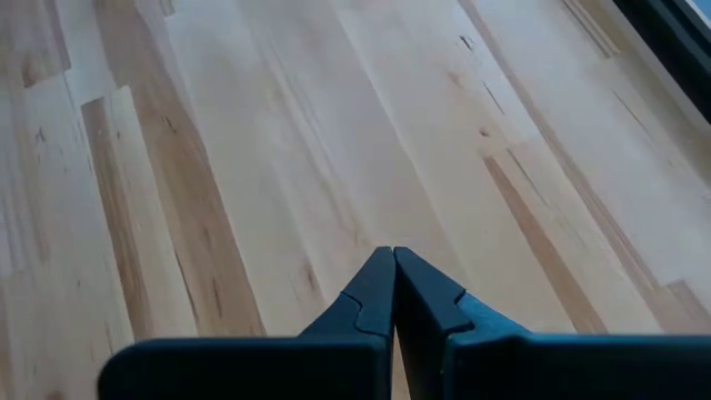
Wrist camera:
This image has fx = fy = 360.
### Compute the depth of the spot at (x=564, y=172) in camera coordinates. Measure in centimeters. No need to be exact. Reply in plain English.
Estimated at 24 centimeters.

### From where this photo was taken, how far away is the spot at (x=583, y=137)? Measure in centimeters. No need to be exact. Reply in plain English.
It's 24 centimeters away.

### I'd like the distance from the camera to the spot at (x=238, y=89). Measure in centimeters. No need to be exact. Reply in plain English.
28 centimeters, roughly.

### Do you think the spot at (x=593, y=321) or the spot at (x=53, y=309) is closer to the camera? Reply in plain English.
The spot at (x=593, y=321) is nearer.

